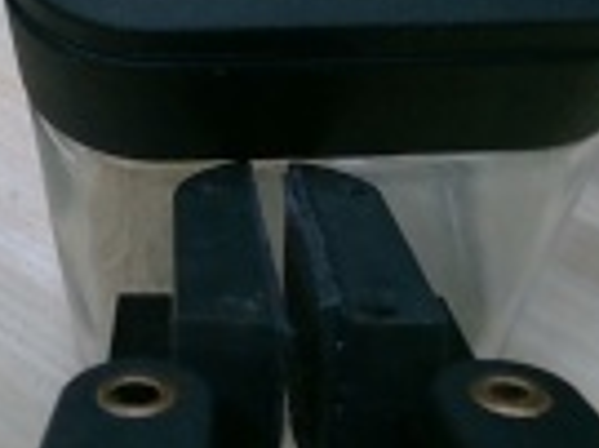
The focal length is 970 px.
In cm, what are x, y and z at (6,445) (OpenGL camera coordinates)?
(-4.8, -3.6, -15.4)

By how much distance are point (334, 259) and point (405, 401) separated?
0.013 meters

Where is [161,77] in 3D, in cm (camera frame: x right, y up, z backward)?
(-1.2, 1.3, -8.5)

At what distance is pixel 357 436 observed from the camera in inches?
3.07

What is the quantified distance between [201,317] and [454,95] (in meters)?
0.040

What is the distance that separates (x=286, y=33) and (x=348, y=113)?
0.043 feet

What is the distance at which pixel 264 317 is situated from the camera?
7.6 centimetres

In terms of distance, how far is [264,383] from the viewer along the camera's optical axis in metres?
0.077

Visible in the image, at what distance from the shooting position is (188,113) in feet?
0.282

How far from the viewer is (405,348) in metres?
0.076

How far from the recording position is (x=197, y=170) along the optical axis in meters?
0.094

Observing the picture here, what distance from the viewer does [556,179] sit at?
3.96 inches

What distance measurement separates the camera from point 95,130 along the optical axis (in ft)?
0.290

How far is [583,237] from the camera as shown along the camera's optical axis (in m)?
0.189

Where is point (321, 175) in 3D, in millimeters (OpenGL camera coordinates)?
(2, 5, -95)
